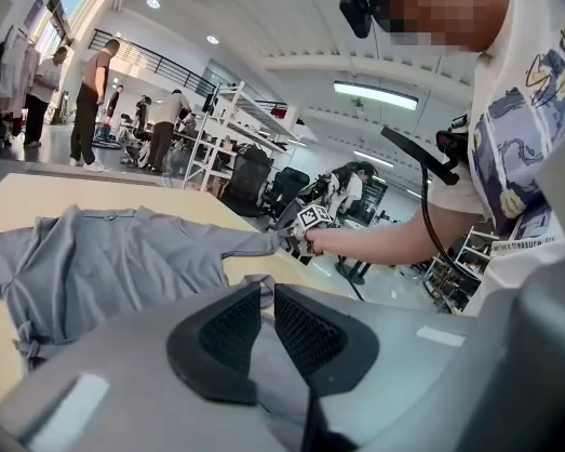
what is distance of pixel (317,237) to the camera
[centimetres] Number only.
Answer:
52.1
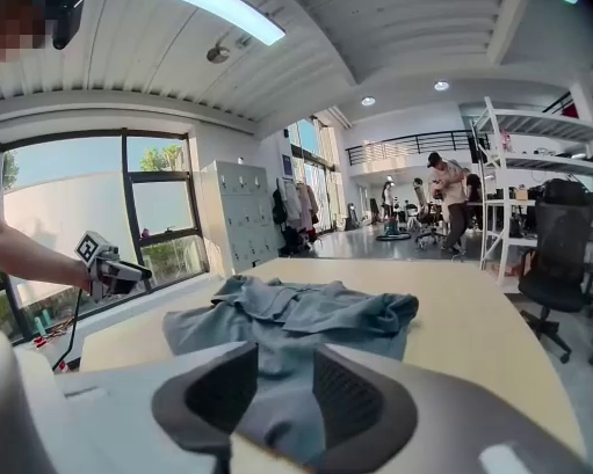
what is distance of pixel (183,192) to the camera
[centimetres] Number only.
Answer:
228.2
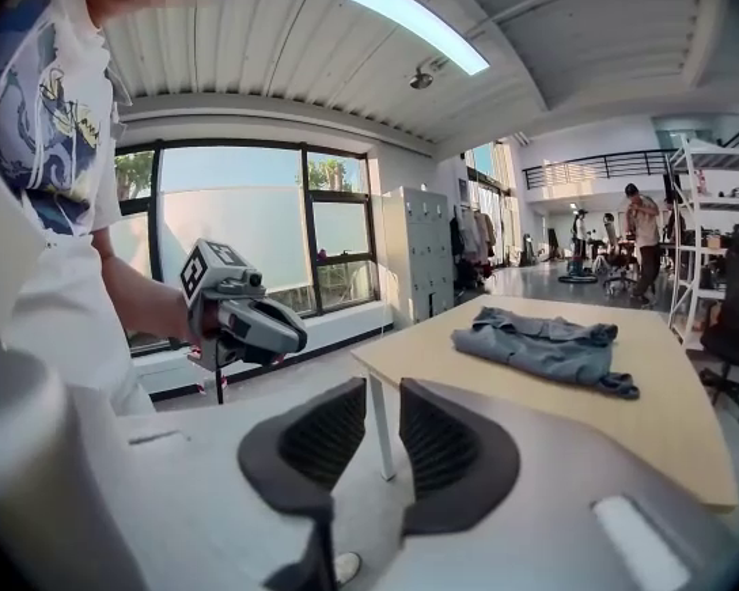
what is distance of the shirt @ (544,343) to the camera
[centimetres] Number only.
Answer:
49.8
